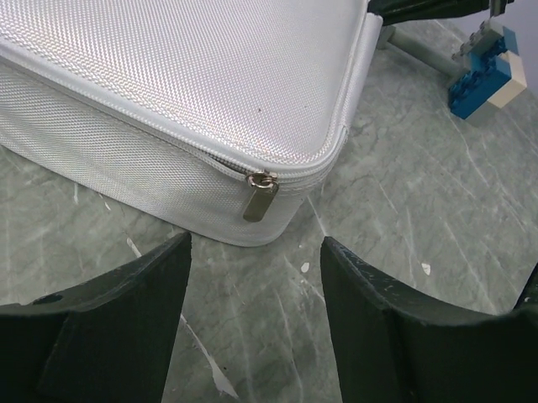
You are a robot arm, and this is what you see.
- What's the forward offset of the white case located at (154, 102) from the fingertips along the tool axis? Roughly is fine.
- About 39 mm, forward only.
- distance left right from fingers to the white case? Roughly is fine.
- Should be 43 mm left.
